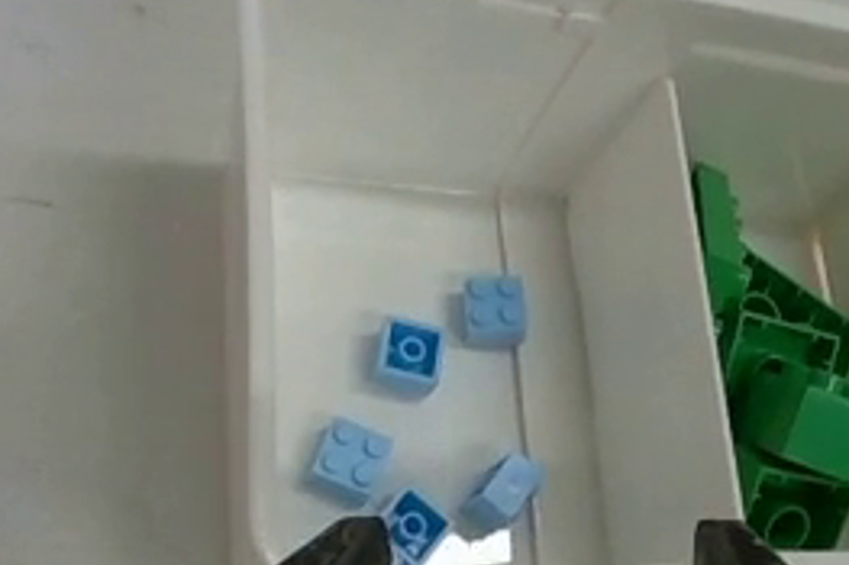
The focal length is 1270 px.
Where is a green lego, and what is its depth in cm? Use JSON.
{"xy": [805, 414], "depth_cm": 30.3}
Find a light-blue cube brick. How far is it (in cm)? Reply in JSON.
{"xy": [511, 485], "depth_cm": 32.0}
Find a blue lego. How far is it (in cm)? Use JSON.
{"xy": [353, 453], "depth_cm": 30.9}
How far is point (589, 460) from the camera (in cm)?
34.3
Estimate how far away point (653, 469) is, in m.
0.313
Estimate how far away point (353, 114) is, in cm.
31.3
